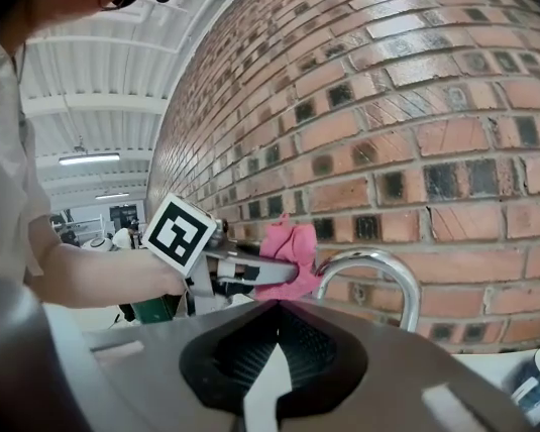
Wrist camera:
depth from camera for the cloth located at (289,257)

approx. 19.6 centimetres

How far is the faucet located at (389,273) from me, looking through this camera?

approx. 13.3 centimetres

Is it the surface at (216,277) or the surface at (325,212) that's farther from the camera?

the surface at (325,212)

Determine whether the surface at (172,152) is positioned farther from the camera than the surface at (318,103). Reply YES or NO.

YES

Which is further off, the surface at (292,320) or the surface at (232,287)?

the surface at (232,287)

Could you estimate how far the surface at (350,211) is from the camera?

approx. 23.8 centimetres

